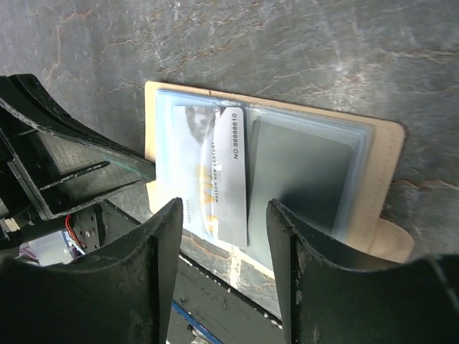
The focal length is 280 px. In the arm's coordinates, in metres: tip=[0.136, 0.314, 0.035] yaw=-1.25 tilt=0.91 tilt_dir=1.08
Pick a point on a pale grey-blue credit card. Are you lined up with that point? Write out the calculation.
Pale grey-blue credit card: at (214, 172)
Going straight down, the gripper lands at: (247, 195)
Gap right in the image ≈ -0.023 m
Gap up in the image ≈ 0.011 m
Image right, in the arm's axes = (cos(yaw), sin(yaw)) = (cos(-1.25), sin(-1.25)) = (0.315, -0.949)
Image up, in the arm's axes = (-sin(yaw), cos(yaw)) = (0.949, 0.315)
Move = gap right · image right + gap up · image up = -0.023 · (0.315, -0.949) + 0.011 · (0.949, 0.315) = (0.003, 0.025) m
Goal = tip + move = (0.136, 0.314) + (0.003, 0.025) = (0.139, 0.339) m
Length of the move = √(0.003² + 0.025²) = 0.025 m
Lined up (within 0.02 m)? 0.025 ≥ 0.02, so no
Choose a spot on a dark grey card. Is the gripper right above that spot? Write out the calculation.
Dark grey card: at (297, 179)
Going straight down, the gripper lands at: (247, 195)
Gap right in the image ≈ 0.028 m
Gap up in the image ≈ 0.015 m
Image right, in the arm's axes = (cos(yaw), sin(yaw)) = (cos(-1.25), sin(-1.25)) = (0.315, -0.949)
Image up, in the arm's axes = (-sin(yaw), cos(yaw)) = (0.949, 0.315)
Move = gap right · image right + gap up · image up = 0.028 · (0.315, -0.949) + 0.015 · (0.949, 0.315) = (0.023, -0.022) m
Goal = tip + move = (0.136, 0.314) + (0.023, -0.022) = (0.159, 0.292) m
Length of the move = √(0.023² + (-0.022)²) = 0.032 m
Lined up (within 0.02 m)? 0.032 ≥ 0.02, so no
